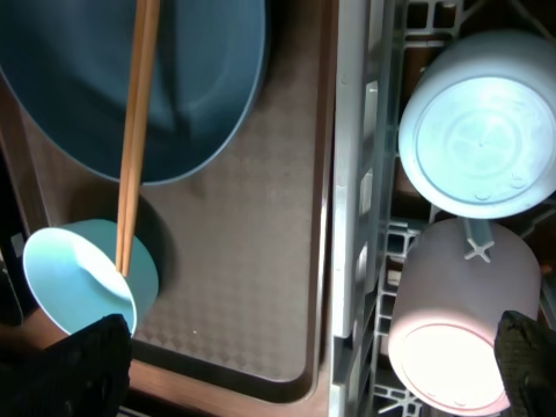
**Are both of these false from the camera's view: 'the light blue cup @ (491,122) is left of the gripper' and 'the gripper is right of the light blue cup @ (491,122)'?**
Yes

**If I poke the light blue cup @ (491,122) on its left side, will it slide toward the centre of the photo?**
No

